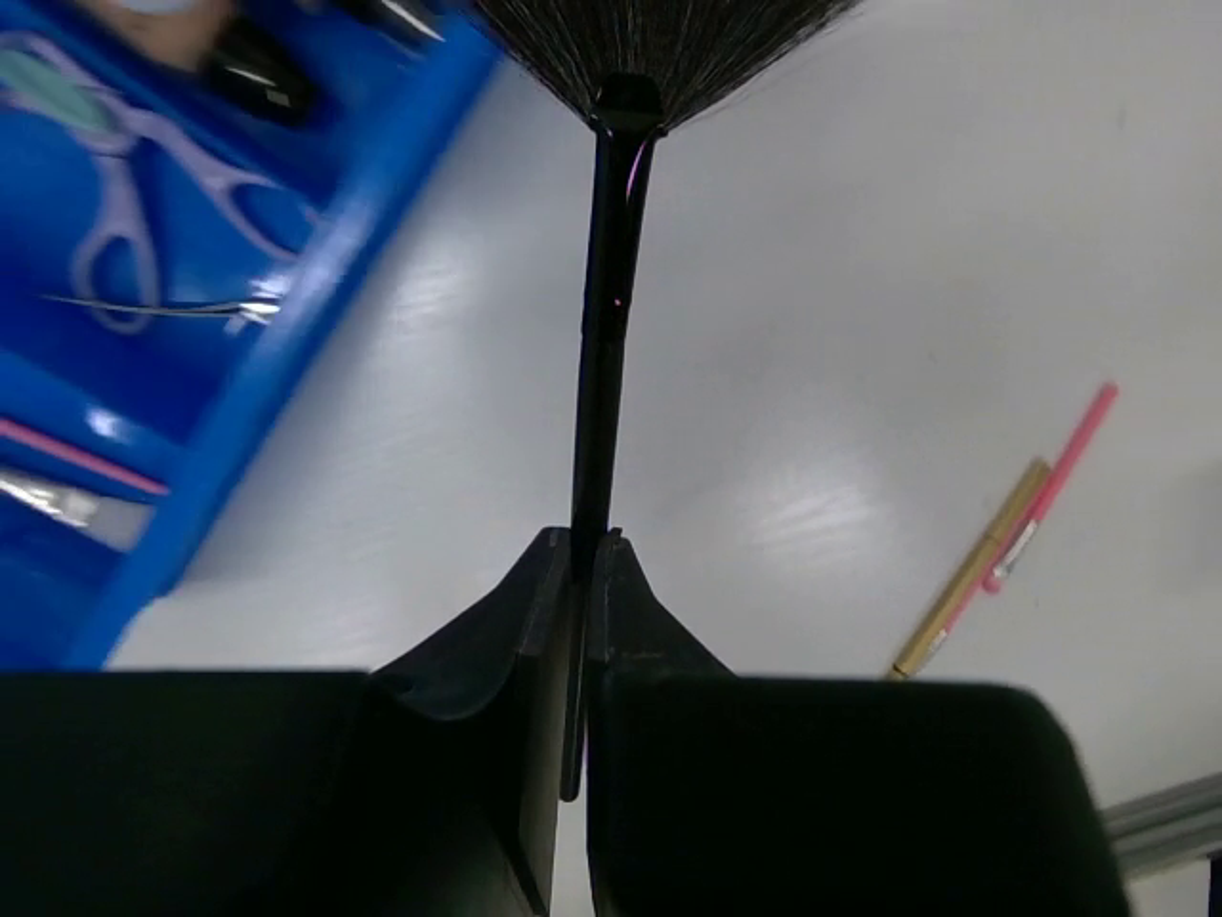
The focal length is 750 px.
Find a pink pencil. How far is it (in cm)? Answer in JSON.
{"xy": [1100, 405], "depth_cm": 32.4}
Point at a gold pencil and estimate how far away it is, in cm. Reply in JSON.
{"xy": [923, 644], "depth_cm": 34.3}
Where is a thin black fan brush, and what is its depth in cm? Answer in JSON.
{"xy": [638, 67], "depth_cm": 9.8}
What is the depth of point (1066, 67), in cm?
28.2
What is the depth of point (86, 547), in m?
0.273
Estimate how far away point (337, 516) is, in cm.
29.3
